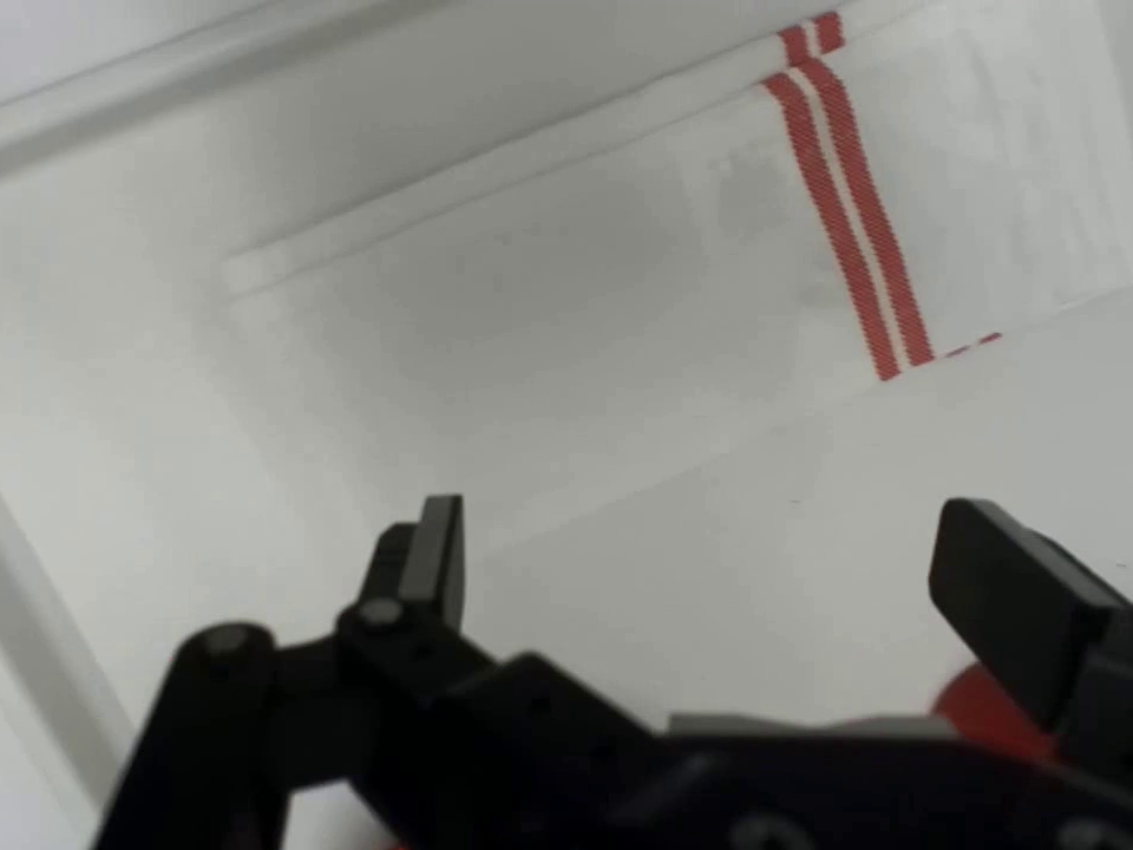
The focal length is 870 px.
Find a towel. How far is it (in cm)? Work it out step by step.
Pixel: (847, 202)
Edge pixels: (268, 443), (1117, 90)
Span in the image = √((1117 - 268)² + (443 - 90)²) = 919 px
Physical span ≈ 36.0 cm
Distance = focal length × physical span / span in the image = 870 × 36.0 / 919 = 34.1 cm
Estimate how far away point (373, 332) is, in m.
0.328
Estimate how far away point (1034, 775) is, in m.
0.089
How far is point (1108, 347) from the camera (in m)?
0.363
